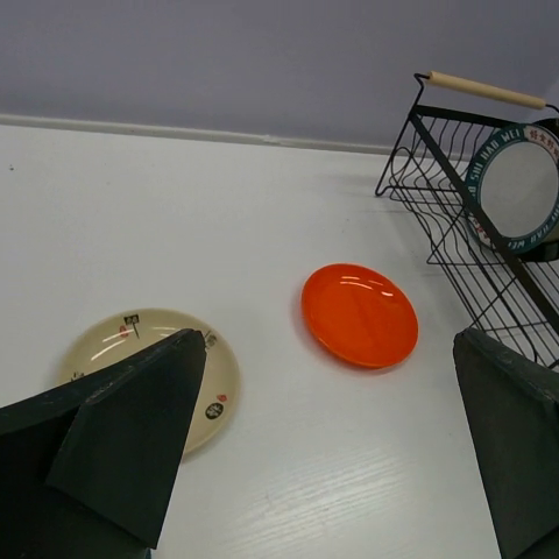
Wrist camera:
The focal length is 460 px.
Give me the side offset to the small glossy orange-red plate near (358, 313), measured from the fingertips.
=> 2.0 cm to the right
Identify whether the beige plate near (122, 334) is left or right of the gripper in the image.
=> Left
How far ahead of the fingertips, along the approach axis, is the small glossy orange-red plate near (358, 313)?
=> ~24.5 cm
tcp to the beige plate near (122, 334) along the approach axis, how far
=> ~15.1 cm
